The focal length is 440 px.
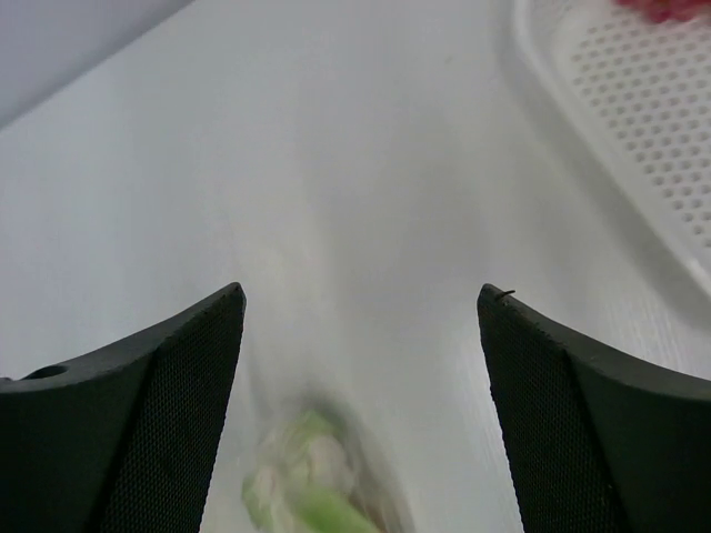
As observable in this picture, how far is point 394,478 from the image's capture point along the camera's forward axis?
42.8cm

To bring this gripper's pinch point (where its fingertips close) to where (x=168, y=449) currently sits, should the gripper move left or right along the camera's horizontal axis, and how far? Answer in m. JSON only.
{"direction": "left", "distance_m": 0.041}

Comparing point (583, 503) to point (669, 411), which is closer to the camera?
point (669, 411)

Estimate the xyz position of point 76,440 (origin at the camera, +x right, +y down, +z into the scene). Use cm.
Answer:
(-4.3, 2.6, 6.5)

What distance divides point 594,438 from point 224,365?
3.93 inches

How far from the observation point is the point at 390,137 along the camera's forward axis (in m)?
0.45

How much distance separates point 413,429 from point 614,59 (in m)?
0.38

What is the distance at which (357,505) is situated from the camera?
16.63 inches

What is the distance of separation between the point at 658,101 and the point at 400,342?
11.93 inches

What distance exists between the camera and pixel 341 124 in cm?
47.7

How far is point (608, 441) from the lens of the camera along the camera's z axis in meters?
0.07

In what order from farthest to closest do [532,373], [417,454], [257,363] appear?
1. [257,363]
2. [417,454]
3. [532,373]

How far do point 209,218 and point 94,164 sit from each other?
24.8 centimetres

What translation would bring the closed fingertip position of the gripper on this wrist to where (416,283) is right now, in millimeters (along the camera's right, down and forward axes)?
(56, -2, 279)

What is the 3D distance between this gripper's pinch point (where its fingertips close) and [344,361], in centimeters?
31.4

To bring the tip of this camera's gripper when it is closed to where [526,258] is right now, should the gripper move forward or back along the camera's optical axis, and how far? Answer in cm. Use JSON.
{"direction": "forward", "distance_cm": 24.0}

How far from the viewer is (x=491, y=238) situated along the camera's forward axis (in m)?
0.40

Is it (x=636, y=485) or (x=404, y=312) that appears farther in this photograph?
(x=404, y=312)

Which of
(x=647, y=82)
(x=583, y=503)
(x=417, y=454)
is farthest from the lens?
(x=417, y=454)

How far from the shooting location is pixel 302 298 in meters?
0.48

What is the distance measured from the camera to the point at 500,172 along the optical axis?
1.322ft

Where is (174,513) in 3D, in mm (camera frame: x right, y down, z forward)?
(-42, 56, 98)

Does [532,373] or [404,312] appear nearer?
[532,373]

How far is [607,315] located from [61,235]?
74.2cm

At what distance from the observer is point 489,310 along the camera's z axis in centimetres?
14.1

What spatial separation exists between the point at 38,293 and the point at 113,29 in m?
0.42

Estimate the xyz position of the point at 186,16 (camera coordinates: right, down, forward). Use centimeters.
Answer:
(-23.7, -34.4, 58.4)
